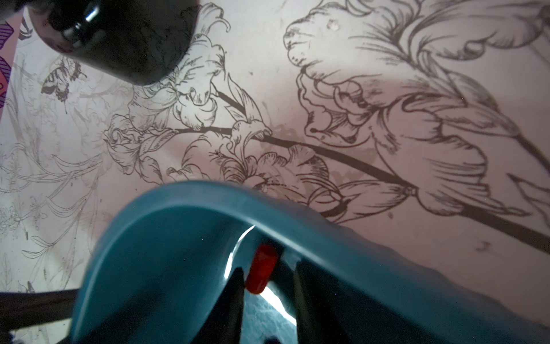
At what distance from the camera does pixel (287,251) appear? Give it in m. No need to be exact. 0.10 m
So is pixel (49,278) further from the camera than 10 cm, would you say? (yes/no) Yes
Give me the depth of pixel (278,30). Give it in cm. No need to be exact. 11 cm
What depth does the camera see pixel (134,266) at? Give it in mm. 66 mm
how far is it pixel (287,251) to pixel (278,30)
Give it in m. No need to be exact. 0.11 m
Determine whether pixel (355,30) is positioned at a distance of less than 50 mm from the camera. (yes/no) No
